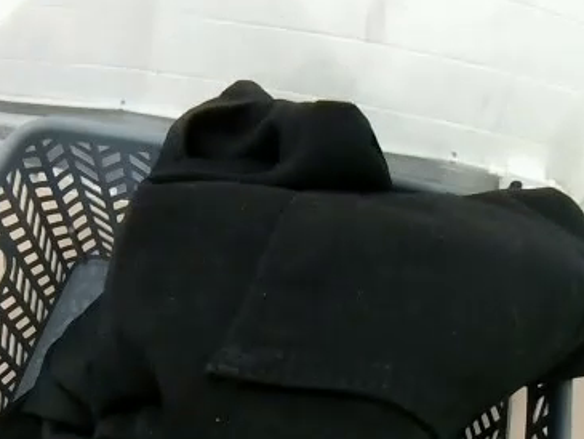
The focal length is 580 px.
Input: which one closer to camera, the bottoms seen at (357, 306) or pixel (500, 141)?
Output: The bottoms seen at (357, 306)
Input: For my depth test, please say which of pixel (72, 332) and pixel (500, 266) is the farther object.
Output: Pixel (72, 332)
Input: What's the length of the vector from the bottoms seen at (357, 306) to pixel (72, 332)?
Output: 163 millimetres
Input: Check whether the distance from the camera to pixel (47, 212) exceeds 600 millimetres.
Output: Nope
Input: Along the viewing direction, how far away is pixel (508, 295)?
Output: 179 millimetres
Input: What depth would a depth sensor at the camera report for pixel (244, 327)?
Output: 160 millimetres
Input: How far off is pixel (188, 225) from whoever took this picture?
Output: 190 millimetres
